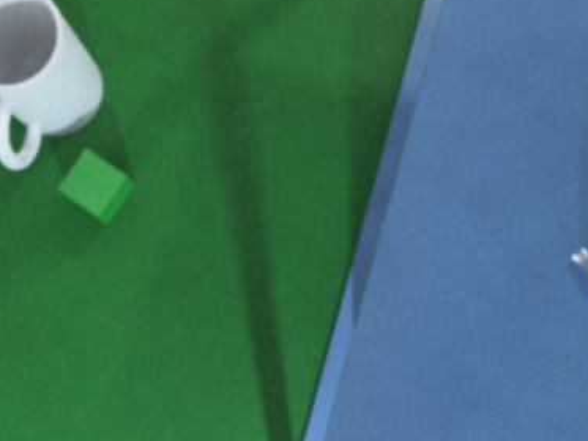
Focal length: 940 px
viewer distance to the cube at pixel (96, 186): 24.4 inches
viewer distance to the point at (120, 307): 25.3 inches
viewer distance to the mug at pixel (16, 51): 25.5 inches
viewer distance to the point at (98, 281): 25.4 inches
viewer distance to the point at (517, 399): 12.5 inches
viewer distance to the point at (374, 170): 25.8 inches
